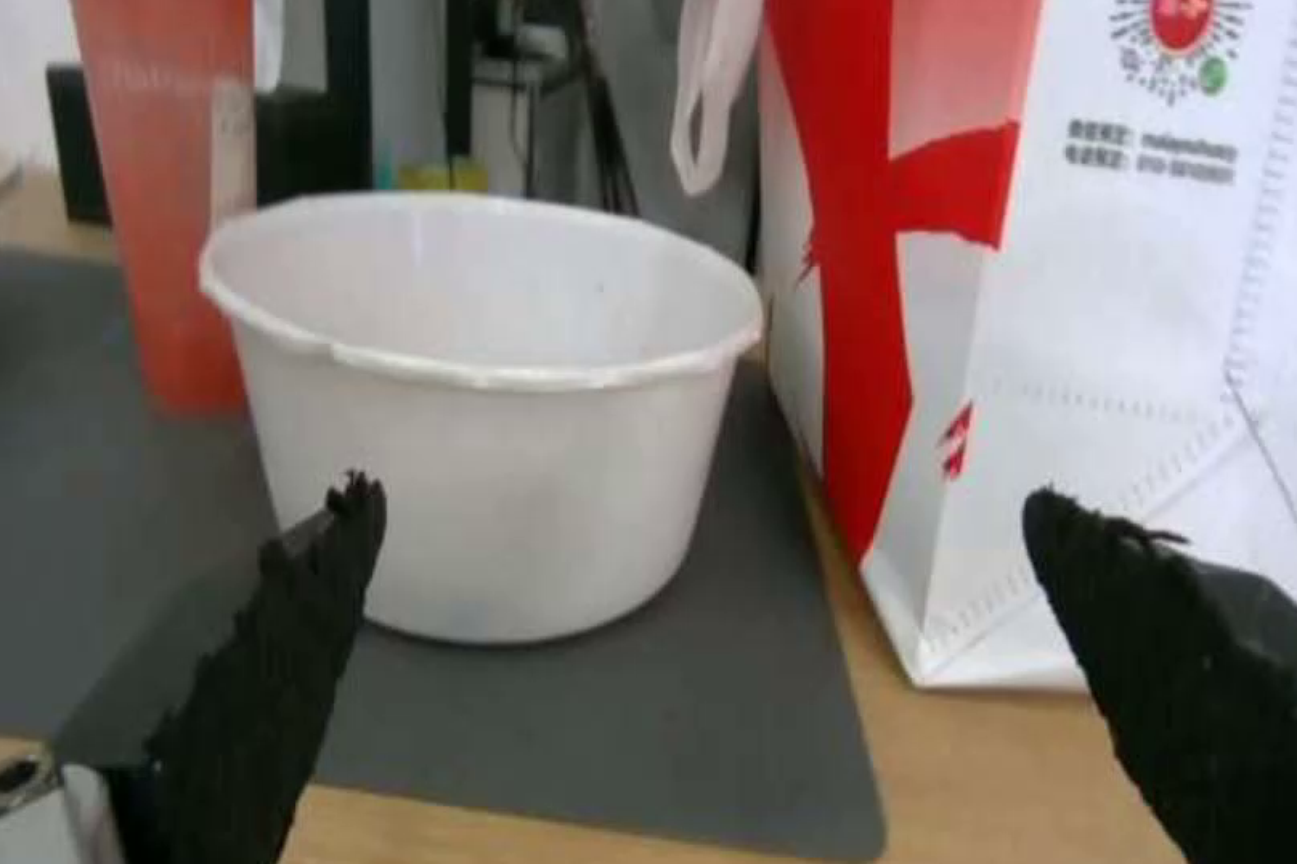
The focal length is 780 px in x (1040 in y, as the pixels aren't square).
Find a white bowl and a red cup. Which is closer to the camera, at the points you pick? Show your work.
White bowl: pixel (490, 407), depth ~ 24.1 cm
Red cup: pixel (159, 159), depth ~ 36.4 cm
Compare the depths: 24.1 < 36.4
Answer: white bowl
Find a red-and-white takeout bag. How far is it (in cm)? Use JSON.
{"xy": [1090, 288], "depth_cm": 25.5}
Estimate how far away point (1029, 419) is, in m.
0.270
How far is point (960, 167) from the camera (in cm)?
25.3
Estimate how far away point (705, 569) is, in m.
0.346
